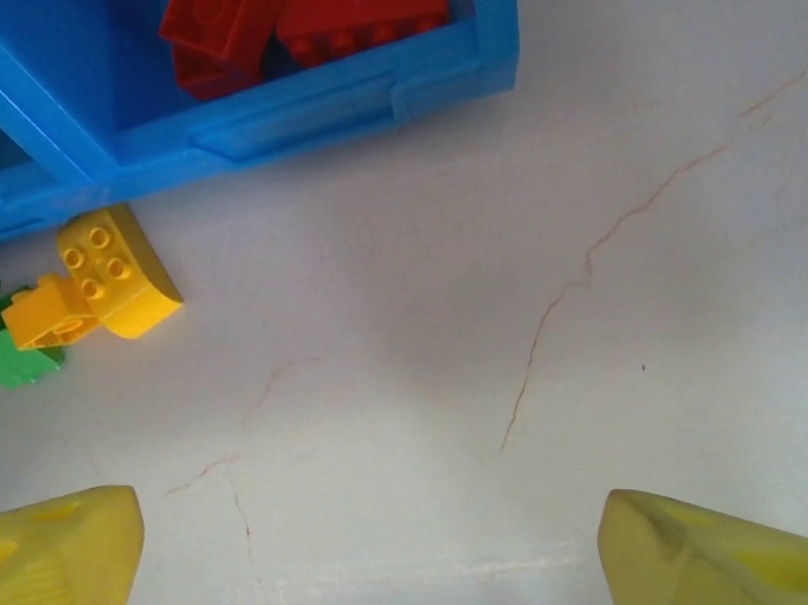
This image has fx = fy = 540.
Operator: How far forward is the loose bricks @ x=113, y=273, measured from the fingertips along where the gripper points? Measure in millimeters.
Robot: 148 mm.
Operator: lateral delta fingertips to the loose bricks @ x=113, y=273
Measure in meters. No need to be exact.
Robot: Left 0.11 m.
